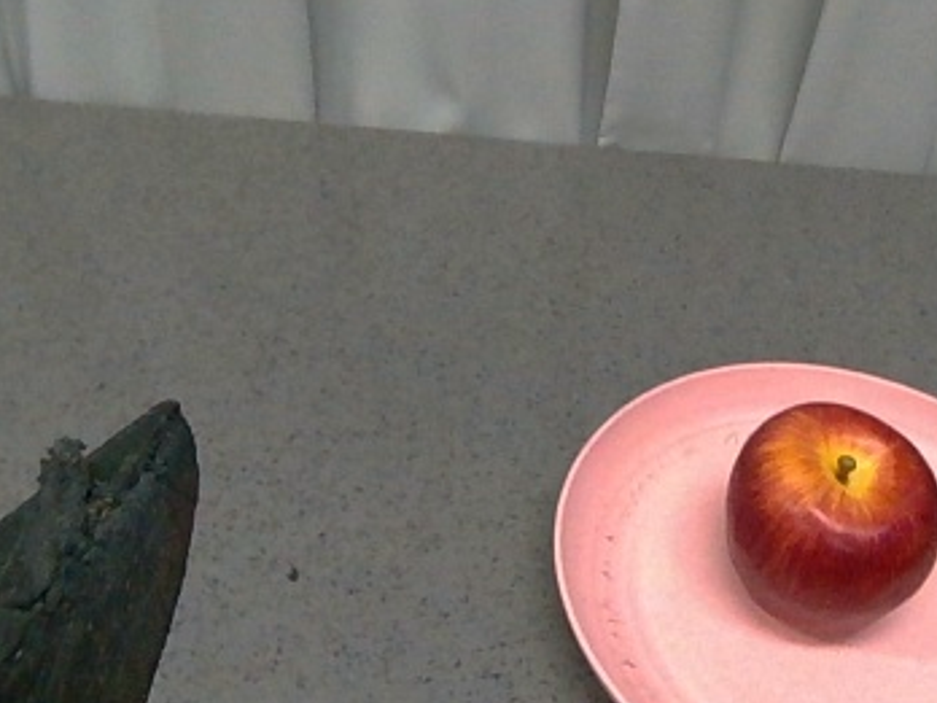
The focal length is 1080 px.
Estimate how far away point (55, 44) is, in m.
0.746
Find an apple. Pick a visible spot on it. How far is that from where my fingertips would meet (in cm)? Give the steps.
Where the fingertips would meet: at (643, 442), depth ~ 10.2 cm
Apple: at (833, 488), depth ~ 38.5 cm
Forward = object depth - fingertip depth = 38.5 - 10.2 = 28.3 cm
Right of the fingertips ~ 9.7 cm
Down from the fingertips ~ 6.8 cm
Distance = sqrt(forward**2 + right**2 + down**2) = sqrt(28.3**2 + 9.7**2 + 6.8**2) = 30.7 cm
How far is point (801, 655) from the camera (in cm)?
40.7
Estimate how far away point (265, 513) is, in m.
0.460
